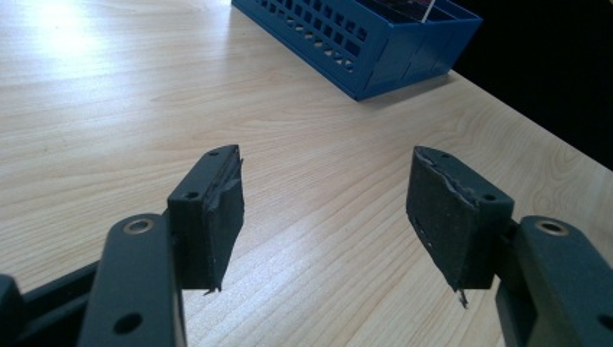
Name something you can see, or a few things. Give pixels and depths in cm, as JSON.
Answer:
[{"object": "basket", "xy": [362, 44], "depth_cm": 33.0}]

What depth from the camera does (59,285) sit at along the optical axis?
6.2cm

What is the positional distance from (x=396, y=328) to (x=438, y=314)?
34 mm

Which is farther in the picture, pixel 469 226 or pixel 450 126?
pixel 450 126

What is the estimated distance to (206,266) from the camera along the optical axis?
7.8cm

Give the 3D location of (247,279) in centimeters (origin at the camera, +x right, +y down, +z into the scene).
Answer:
(-3.4, 6.1, 18.1)

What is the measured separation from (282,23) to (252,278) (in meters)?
0.34

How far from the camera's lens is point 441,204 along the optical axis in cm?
8.9

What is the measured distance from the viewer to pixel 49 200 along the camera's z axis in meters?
0.18

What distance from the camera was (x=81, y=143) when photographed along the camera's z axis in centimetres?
21.2

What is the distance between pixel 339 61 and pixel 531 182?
0.26m

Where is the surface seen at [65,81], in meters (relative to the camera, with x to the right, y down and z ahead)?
(-0.192, -0.073, 0.248)

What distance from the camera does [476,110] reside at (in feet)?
1.45

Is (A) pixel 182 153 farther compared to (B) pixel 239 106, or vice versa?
(B) pixel 239 106

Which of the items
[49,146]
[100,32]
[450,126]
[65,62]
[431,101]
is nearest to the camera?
[49,146]

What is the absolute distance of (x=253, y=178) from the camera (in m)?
0.23

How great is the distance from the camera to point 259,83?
1.077 ft

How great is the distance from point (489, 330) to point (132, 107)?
304 millimetres
